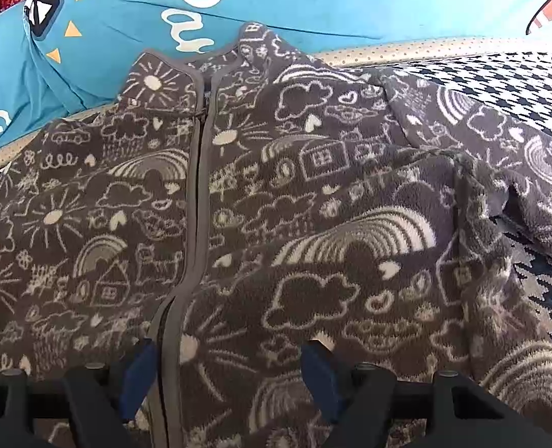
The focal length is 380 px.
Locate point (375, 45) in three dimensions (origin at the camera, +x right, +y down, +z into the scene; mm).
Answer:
(106, -185, 353)

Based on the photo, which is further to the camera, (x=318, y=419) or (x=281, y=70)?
(x=281, y=70)

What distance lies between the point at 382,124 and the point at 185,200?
0.147 m

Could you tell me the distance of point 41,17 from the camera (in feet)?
1.053

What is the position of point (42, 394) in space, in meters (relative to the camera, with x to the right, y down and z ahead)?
(-0.053, 0.039, 0.068)

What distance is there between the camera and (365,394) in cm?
7.7

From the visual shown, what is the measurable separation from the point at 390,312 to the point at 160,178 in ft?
0.606

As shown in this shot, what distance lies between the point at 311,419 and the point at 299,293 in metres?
0.062

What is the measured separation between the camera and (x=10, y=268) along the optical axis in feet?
0.755

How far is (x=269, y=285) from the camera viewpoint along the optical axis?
0.184 metres

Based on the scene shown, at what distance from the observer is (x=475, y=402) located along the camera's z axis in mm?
70

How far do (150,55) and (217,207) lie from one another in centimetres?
18.8

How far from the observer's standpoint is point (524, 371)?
0.428 feet

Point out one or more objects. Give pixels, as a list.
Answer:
- grey fleece jacket (276, 232)

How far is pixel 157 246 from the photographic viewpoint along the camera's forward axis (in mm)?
231

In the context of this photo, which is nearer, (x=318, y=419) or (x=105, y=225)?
(x=318, y=419)

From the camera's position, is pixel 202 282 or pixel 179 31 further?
pixel 179 31

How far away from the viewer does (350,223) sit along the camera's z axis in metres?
0.199
